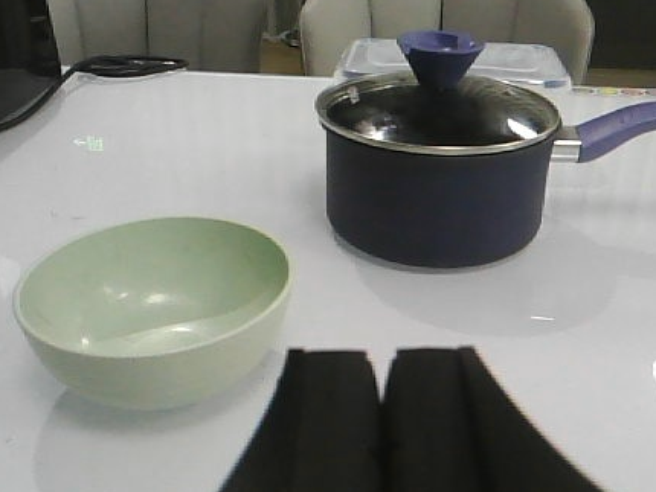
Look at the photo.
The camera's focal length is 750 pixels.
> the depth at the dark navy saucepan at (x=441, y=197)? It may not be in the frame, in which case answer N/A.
46.8 centimeters.
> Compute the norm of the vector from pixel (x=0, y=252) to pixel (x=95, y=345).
14.9 centimeters.
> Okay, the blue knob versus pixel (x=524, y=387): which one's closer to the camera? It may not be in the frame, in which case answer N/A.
Pixel (x=524, y=387).
